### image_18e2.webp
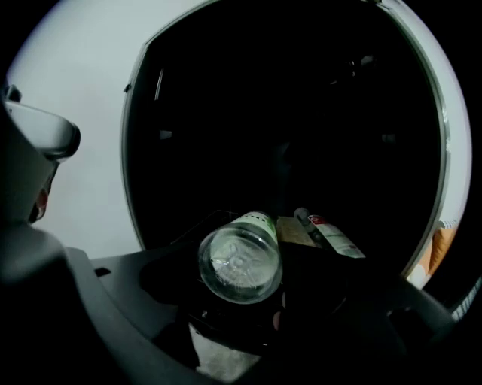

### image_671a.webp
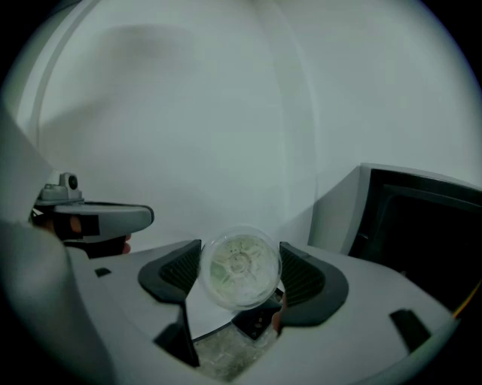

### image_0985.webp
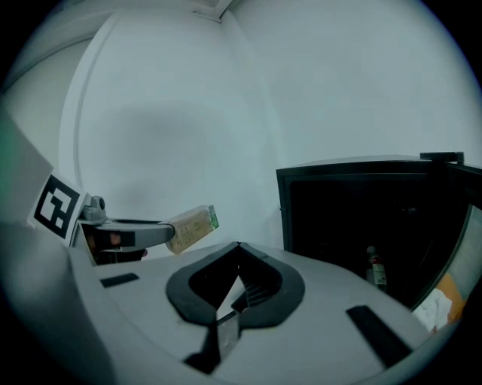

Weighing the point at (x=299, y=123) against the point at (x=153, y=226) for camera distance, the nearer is the point at (x=153, y=226).
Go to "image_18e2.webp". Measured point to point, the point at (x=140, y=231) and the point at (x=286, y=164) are 37.5 cm apart.
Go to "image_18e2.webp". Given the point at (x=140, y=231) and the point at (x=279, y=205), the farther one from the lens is the point at (x=279, y=205).
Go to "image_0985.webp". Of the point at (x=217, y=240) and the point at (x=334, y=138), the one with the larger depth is the point at (x=217, y=240).
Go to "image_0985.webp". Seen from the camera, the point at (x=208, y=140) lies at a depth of 53.2 cm.
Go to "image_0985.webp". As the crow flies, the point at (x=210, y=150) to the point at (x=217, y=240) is 47.2 cm.
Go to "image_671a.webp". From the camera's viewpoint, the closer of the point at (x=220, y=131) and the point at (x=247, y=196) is the point at (x=220, y=131).
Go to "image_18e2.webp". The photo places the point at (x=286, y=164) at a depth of 32.3 cm.
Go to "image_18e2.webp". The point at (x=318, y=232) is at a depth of 14.1 cm.
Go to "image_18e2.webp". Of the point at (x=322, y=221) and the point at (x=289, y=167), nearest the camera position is the point at (x=322, y=221).
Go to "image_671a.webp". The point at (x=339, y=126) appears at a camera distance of 34.1 cm.
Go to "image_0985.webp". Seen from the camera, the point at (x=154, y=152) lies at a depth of 39.2 cm.
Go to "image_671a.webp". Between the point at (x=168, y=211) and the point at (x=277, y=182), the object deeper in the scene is the point at (x=277, y=182).
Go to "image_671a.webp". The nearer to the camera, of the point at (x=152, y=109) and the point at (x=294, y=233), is the point at (x=152, y=109).
